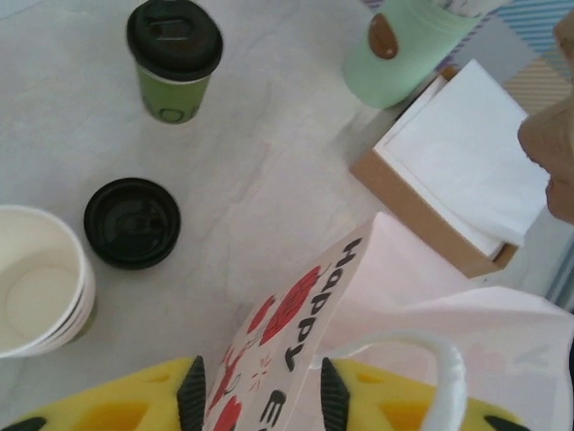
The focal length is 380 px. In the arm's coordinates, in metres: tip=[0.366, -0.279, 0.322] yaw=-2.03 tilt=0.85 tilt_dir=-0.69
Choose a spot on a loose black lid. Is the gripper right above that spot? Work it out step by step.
Loose black lid: pixel (132, 221)
Spot straight below the gripper: (182, 380)
Gap right in the image ≈ -0.061 m
Gap up in the image ≈ 0.148 m
Image right, in the arm's axes = (cos(yaw), sin(yaw)) = (cos(-2.03), sin(-2.03)) = (-0.443, -0.896)
Image up, in the arm's axes = (-sin(yaw), cos(yaw)) = (0.896, -0.443)
Move = gap right * image right + gap up * image up = -0.061 * (-0.443, -0.896) + 0.148 * (0.896, -0.443) = (0.160, -0.011) m
New position = tip + move = (0.366, -0.279) + (0.160, -0.011) = (0.526, -0.290) m
Length of the move = sqrt(0.160^2 + (-0.011)^2) = 0.160 m
Lined up (within 0.02 m)? 0.160 >= 0.02, so no
